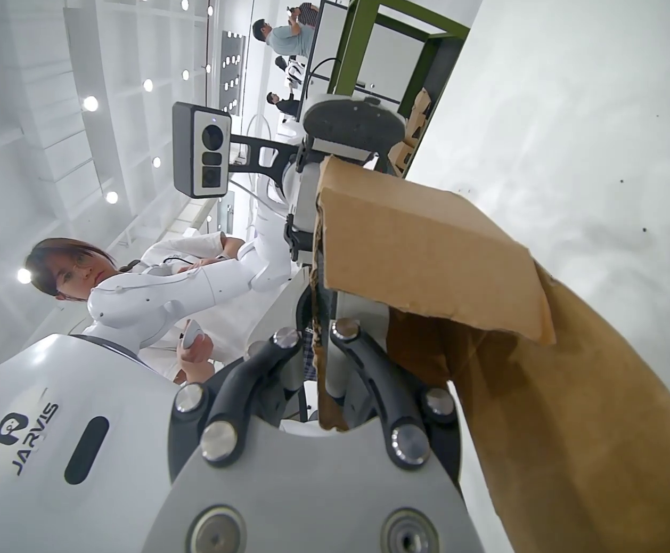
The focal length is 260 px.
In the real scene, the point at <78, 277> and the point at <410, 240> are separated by 86 cm, point to point.
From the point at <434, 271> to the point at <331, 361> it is 5 cm.
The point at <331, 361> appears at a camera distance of 9 cm.
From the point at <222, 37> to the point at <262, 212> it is 712 cm.
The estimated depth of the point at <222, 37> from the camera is 483 cm.
